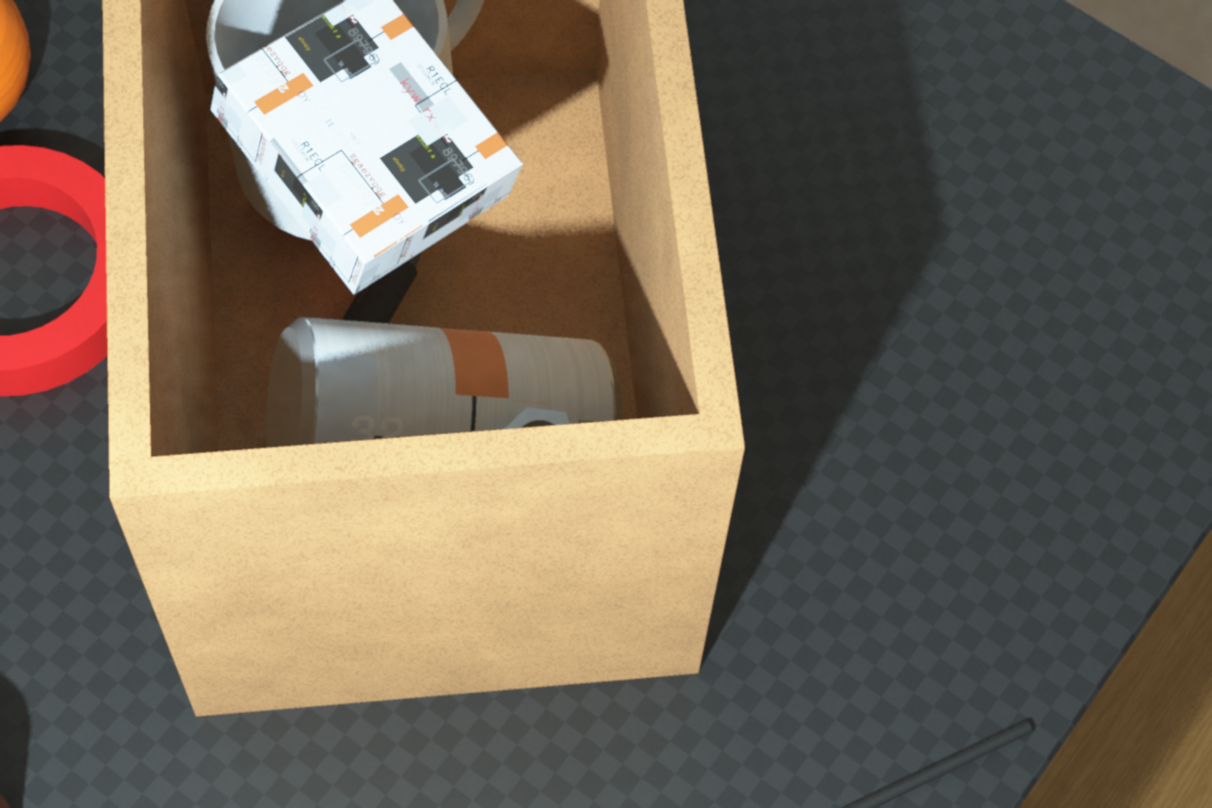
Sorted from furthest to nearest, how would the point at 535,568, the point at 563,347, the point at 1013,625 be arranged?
the point at 1013,625 → the point at 563,347 → the point at 535,568

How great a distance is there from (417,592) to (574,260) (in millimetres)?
234

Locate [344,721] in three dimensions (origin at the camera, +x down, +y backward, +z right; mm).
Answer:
(126, -949, -104)

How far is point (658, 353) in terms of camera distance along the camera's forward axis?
0.890 meters

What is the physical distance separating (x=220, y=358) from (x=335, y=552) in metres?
0.227

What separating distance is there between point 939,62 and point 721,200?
12.5cm

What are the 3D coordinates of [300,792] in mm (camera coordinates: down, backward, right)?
(152, -936, -119)

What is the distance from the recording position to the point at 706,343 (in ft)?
2.557

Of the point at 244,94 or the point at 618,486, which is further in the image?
the point at 244,94

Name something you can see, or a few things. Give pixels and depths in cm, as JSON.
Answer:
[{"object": "box", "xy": [365, 137], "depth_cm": 85.2}]

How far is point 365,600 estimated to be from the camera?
33.55 inches

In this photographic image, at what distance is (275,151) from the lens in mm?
846

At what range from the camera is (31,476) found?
38.97 inches

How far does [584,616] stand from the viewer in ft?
2.919

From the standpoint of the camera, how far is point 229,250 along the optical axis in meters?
1.035

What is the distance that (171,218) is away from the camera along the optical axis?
0.879 m

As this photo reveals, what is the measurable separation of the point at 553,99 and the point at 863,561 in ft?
0.833

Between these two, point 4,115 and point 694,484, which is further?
point 4,115
